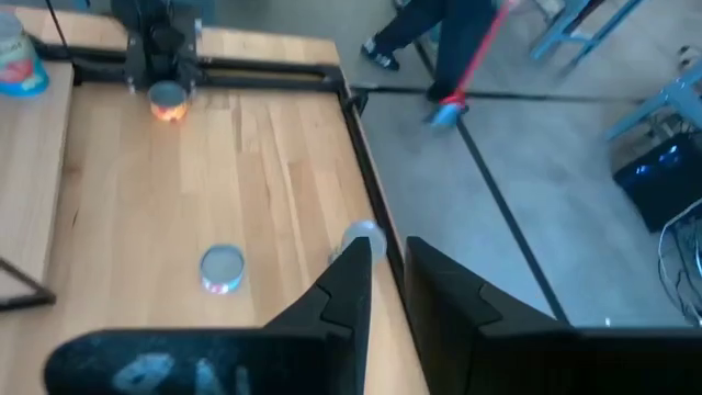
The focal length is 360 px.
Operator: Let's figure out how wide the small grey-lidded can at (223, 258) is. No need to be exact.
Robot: approx. 2 in
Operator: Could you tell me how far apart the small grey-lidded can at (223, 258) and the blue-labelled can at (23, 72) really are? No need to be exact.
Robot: approx. 16 in
